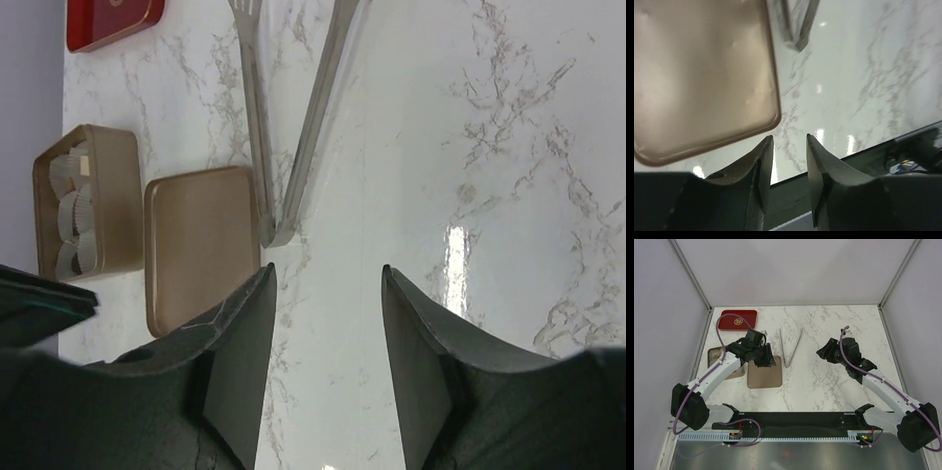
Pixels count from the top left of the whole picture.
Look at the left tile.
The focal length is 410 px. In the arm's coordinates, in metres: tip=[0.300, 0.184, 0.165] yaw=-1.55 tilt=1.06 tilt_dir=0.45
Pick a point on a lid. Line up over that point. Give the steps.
Lid: at (204, 245)
Where the gripper would land: (466, 260)
Error right in the image ~ -0.281 m
Error up in the image ~ 0.011 m
Image right, in the arm's axes = (cos(yaw), sin(yaw)) = (cos(-1.55), sin(-1.55)) = (0.021, -1.000)
Image up, in the arm's axes = (-sin(yaw), cos(yaw)) = (1.000, 0.021)
Move = error right * image right + error up * image up = -0.281 * (0.021, -1.000) + 0.011 * (1.000, 0.021) = (0.005, 0.281) m
Goal = tip + move = (0.300, 0.184) + (0.005, 0.281) = (0.305, 0.465) m
Length of the move = sqrt(0.005**2 + 0.281**2) = 0.281 m
Lined up before the move (within 0.02 m)? 0.281 >= 0.02, so no
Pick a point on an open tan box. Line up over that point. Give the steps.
Open tan box: at (118, 199)
Where the gripper would land: (466, 260)
Error right in the image ~ -0.407 m
Error up in the image ~ 0.065 m
Image right, in the arm's axes = (cos(yaw), sin(yaw)) = (cos(-1.55), sin(-1.55)) = (0.021, -1.000)
Image up, in the arm's axes = (-sin(yaw), cos(yaw)) = (1.000, 0.021)
Move = error right * image right + error up * image up = -0.407 * (0.021, -1.000) + 0.065 * (1.000, 0.021) = (0.056, 0.408) m
Goal = tip + move = (0.300, 0.184) + (0.056, 0.408) = (0.356, 0.592) m
Length of the move = sqrt(0.056**2 + 0.408**2) = 0.412 m
Lined up before the move (within 0.02 m)? 0.412 >= 0.02, so no
